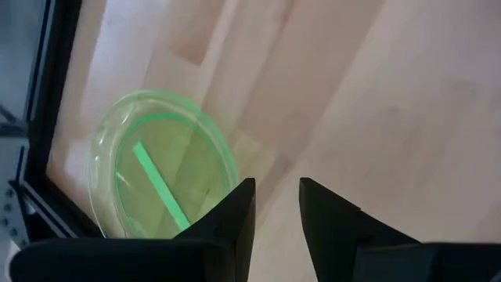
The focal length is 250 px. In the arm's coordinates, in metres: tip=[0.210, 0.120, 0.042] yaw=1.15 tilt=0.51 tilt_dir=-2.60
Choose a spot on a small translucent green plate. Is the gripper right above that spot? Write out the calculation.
Small translucent green plate: pixel (160, 176)
Spot straight below the gripper: (306, 167)
Gap right in the picture ≈ -0.122 m
Gap up in the picture ≈ -0.014 m
Picture right, in the arm's axes = (cos(yaw), sin(yaw)) = (cos(1.15), sin(1.15)) = (0.408, 0.913)
Picture up, in the arm's axes = (-sin(yaw), cos(yaw)) = (-0.913, 0.408)
Move = gap right × picture right + gap up × picture up = -0.122 × (0.408, 0.913) + (-0.014) × (-0.913, 0.408) = (-0.037, -0.117) m
Target = tip + move = (0.210, 0.120) + (-0.037, -0.117) = (0.173, 0.003) m
Length of the move = √((-0.037)² + (-0.117)²) = 0.123 m
Lined up (within 0.02 m)? 0.123 ≥ 0.02, so no
